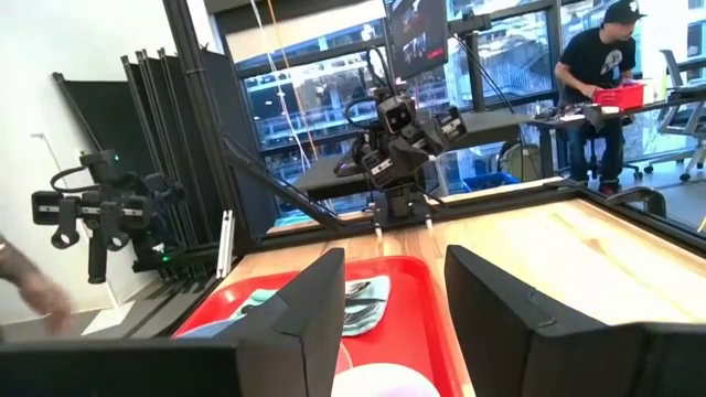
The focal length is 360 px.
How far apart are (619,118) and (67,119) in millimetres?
3701

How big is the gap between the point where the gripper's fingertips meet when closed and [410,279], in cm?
42.3

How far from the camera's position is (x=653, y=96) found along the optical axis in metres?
2.299

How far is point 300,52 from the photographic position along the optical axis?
3.557 m

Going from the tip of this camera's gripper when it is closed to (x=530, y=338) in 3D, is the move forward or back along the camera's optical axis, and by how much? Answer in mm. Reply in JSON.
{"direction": "back", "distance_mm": 49}

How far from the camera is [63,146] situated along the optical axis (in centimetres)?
244.0

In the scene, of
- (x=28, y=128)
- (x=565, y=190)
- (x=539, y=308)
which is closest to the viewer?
(x=539, y=308)

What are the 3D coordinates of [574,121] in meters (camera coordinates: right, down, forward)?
(1.410, -0.510, 2.332)

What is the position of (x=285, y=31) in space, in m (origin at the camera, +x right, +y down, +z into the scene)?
(-0.736, -1.662, 3.520)

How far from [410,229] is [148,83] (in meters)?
2.491

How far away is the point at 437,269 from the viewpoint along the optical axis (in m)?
0.548

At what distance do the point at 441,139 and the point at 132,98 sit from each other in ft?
9.550

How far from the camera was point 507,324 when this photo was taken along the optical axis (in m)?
0.067

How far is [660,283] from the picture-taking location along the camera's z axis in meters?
0.400

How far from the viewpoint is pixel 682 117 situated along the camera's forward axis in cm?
309.3

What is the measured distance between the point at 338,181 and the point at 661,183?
3.359 meters

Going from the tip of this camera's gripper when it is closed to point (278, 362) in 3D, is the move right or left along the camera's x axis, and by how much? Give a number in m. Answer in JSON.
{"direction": "left", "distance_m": 0.021}

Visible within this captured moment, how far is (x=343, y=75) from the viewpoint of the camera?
3574 mm

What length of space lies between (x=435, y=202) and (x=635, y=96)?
2186mm

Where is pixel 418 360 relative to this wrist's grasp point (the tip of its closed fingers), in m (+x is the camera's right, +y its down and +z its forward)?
(0.049, 0.144, 0.251)

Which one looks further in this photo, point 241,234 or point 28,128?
point 28,128

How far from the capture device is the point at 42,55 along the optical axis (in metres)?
2.412

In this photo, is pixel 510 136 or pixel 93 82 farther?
pixel 93 82

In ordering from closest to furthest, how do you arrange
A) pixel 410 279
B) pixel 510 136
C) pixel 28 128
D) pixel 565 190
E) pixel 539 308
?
1. pixel 539 308
2. pixel 410 279
3. pixel 565 190
4. pixel 510 136
5. pixel 28 128

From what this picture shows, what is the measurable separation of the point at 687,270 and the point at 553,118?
96.46 inches

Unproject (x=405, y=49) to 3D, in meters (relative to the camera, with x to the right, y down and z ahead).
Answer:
(0.172, -0.563, 1.335)

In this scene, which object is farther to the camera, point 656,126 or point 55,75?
point 656,126
